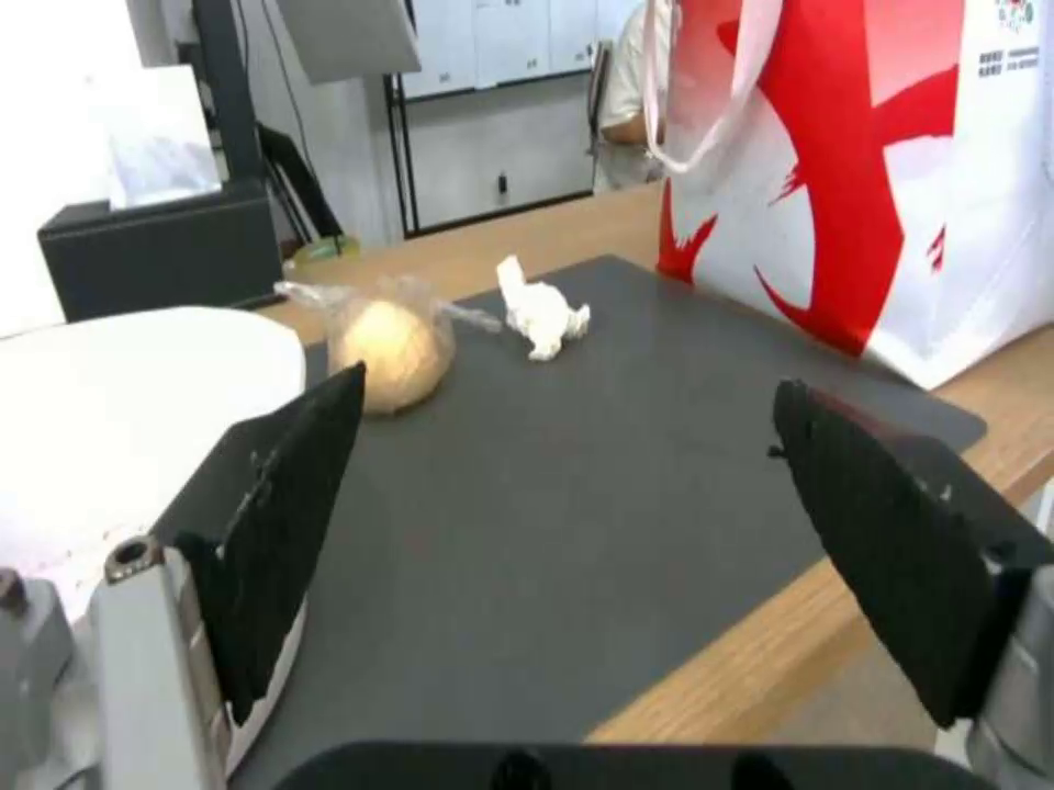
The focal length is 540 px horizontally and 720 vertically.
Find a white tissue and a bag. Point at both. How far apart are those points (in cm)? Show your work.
White tissue: pixel (539, 314), depth ~ 43.3 cm
Bag: pixel (858, 190), depth ~ 35.4 cm
Offset in the image plane ~ 21.8 cm
Depth offset = 43.3 - 35.4 = 7.9 cm
Distance = sqrt(offset in the image plane**2 + depth offset**2) = sqrt(21.8**2 + 7.9**2) = 23.2 cm
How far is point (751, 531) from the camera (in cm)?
27.8
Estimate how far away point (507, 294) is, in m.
0.458
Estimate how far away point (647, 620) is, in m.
0.241
